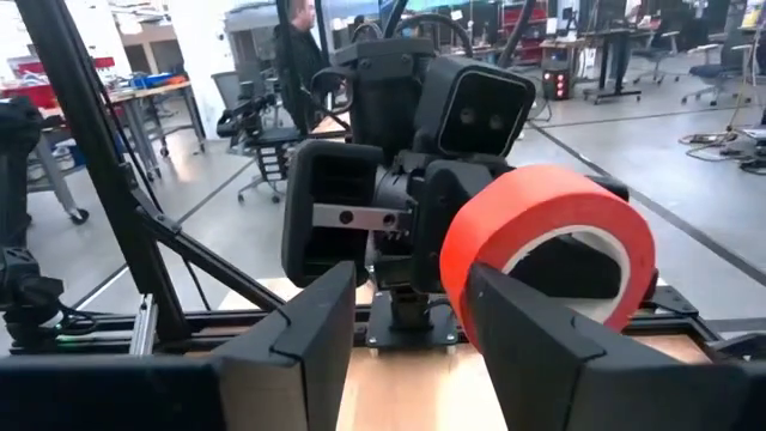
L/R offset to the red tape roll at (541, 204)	Right 3.1 centimetres.
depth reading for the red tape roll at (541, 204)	10.0 centimetres.
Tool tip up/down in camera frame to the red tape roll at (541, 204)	Up.
